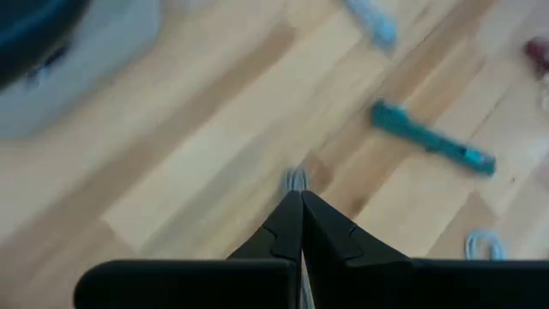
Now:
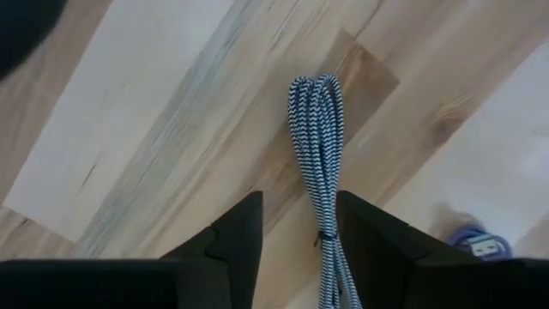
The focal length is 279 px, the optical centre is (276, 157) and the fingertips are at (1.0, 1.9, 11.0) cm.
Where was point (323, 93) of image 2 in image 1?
[300, 178]
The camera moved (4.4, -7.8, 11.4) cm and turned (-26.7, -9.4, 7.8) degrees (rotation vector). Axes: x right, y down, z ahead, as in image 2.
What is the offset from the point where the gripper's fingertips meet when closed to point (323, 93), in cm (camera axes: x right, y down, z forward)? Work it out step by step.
Match in image 1: (300, 178)
Lens distortion: small
Without the rotation = (300, 178) rotated by (26.7, 9.4, -7.8) degrees = (345, 33)
Parallax in y = 33 - 93 = -60 px
Pixels from centre = 33 - 157 = -124 px
Depth = (focal length * move down - pixels from centre * move ahead) / parallax = (279 * (-7.8) - (-124) * 11.4) / (-60) = (-2176.2 - (-1413.6)) / (-60) = -762.6 / (-60) = 12.7 cm
Right of the camera = (x - centre x) * depth / focal length = (323 - 276) * 12.7 / 279 = 2.1 cm
Down from the camera = (y - centre y) * depth / focal length = (93 - 157) * 12.7 / 279 = -2.9 cm
From the fingertips = (right, down, depth) - fingertips = (2.1, -2.9, 12.7) - (1.0, 1.9, 11.0) = (1.1, -4.8, 1.7) cm
Would the fingertips close on that exact spot? no
